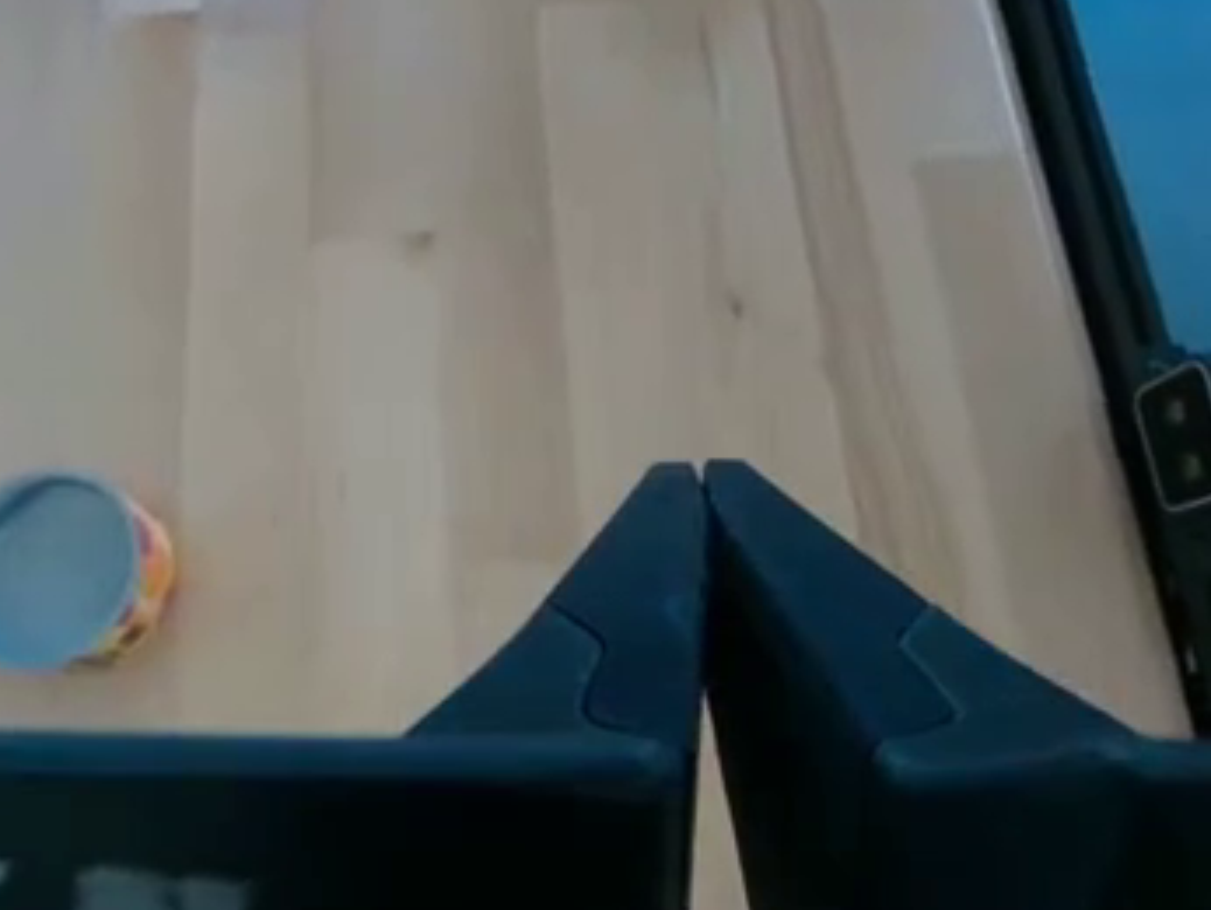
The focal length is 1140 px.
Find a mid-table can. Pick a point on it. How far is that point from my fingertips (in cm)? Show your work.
Where the fingertips would meet: at (688, 513), depth ≈ 11.0 cm
Mid-table can: at (57, 568), depth ≈ 36.8 cm
Forward = object depth - fingertip depth = 36.8 - 11.0 = 25.8 cm
Right of the fingertips ≈ -18.2 cm
Down from the fingertips ≈ 6.4 cm
Straight-line distance = √(forward² + right² + down²) = √(25.8² + (-18.2)² + 6.4²) = 32.2 cm
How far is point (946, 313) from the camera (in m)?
0.42
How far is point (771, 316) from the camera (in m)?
0.42
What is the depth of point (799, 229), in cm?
43.2
